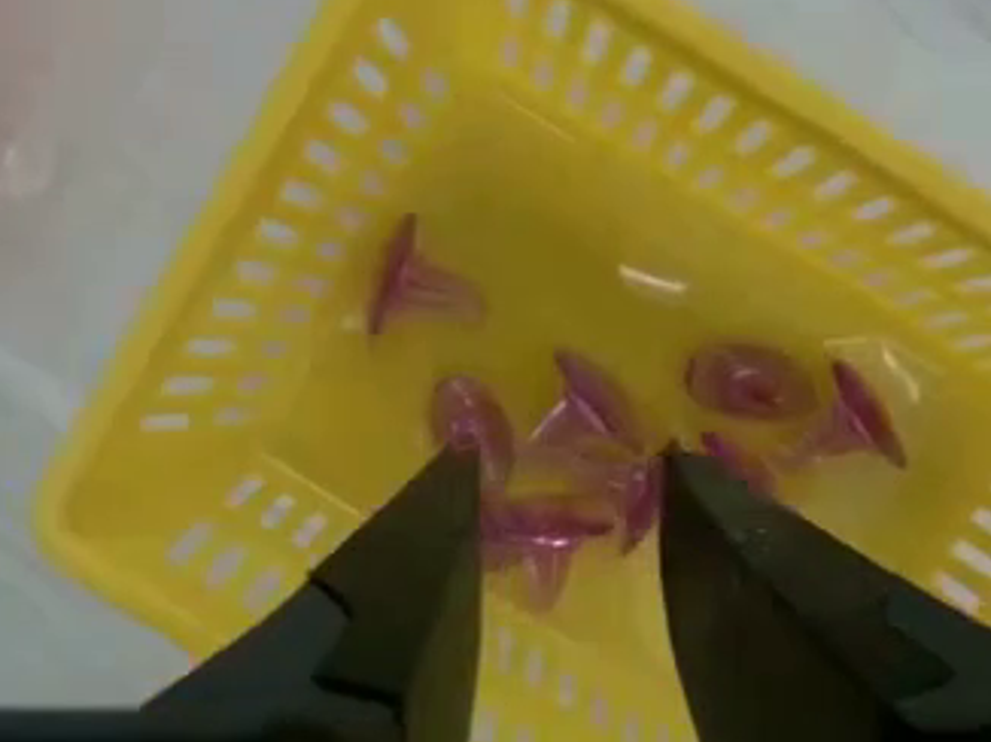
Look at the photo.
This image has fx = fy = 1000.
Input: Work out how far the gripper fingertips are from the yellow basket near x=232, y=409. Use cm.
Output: About 9.0cm.
